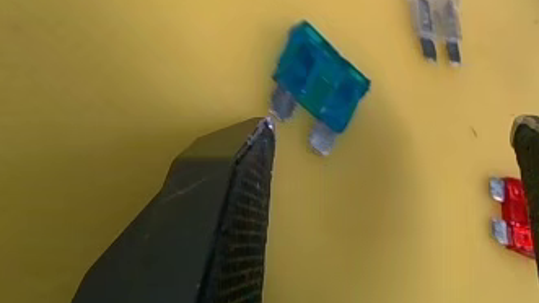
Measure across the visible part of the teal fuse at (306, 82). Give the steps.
Physical size ~ 1.7 cm
Edge pixels: (279, 59), (350, 118)
Size in pixels = sqrt((350 - 279)**2 + (118 - 59)**2) = 92 px
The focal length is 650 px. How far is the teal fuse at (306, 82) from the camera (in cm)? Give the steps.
Distance from the camera = focal length * physical size / size in pixels = 650 * 1.7 / 92 = 12.0 cm
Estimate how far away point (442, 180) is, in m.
0.14
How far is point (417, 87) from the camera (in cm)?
14.3
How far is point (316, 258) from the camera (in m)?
0.11
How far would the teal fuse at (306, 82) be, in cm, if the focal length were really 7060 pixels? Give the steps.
Distance from the camera = focal length * physical size / size in pixels = 7060 * 1.7 / 92 = 130.5 cm
